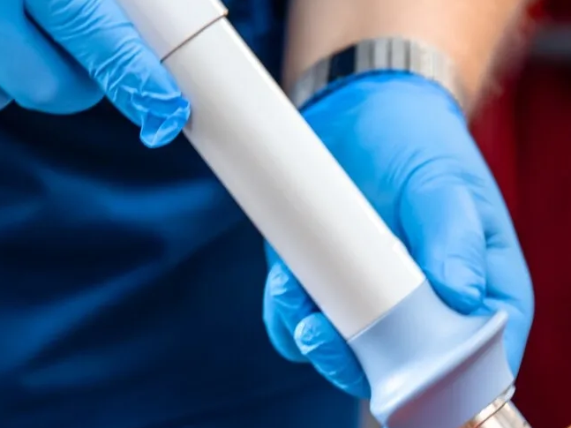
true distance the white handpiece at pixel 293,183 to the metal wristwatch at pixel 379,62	6.2 inches
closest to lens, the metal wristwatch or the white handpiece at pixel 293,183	The white handpiece
